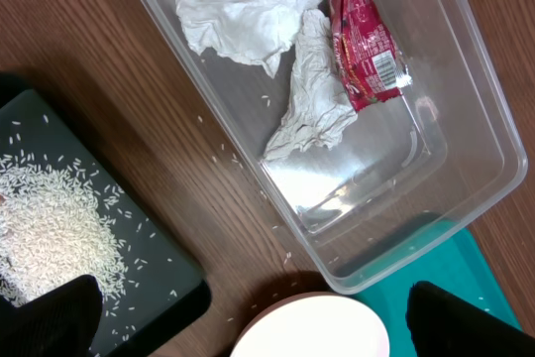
Horizontally in the image, the teal tray at (451, 267) is, relative to the red wrapper, to the right.
the on-screen vertical direction for getting the teal tray at (451, 267) to the red wrapper is up
